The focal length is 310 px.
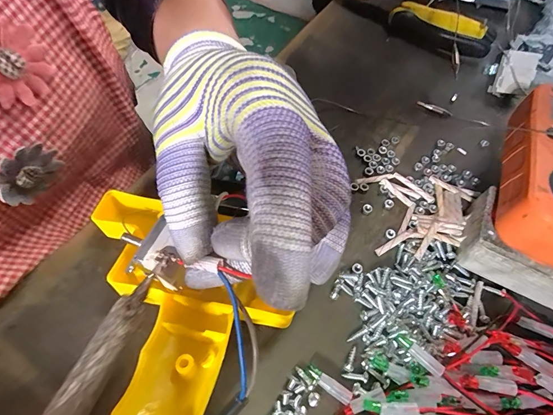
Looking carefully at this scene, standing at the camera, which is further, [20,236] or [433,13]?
[433,13]

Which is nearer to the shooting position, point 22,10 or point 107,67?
point 22,10

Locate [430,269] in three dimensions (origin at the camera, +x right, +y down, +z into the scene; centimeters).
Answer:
(10.1, 4.1, 19.8)

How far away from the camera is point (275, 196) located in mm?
89

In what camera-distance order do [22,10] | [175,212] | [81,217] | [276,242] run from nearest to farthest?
1. [276,242]
2. [175,212]
3. [22,10]
4. [81,217]

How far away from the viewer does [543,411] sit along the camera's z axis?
0.504ft

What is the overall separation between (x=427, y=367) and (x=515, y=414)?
4.7 cm

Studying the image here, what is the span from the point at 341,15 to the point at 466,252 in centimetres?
31.3

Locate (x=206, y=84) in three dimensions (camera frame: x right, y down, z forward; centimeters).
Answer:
(-2.8, -5.0, 13.1)

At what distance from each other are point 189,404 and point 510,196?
0.654 ft

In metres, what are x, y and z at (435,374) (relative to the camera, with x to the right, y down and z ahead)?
(0.082, 0.085, 0.155)

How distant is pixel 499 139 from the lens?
258mm

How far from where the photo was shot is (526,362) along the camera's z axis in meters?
0.159

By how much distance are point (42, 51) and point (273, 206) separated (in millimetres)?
169

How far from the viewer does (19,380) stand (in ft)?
0.550

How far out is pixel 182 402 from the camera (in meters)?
0.145

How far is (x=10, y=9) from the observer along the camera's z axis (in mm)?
160

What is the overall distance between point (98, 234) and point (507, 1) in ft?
1.589

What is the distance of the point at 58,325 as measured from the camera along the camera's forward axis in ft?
0.600

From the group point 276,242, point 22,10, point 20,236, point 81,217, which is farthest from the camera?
point 81,217

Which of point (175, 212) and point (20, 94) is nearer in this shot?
point (175, 212)

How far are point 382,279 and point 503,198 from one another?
0.285 ft

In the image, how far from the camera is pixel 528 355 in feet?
0.524
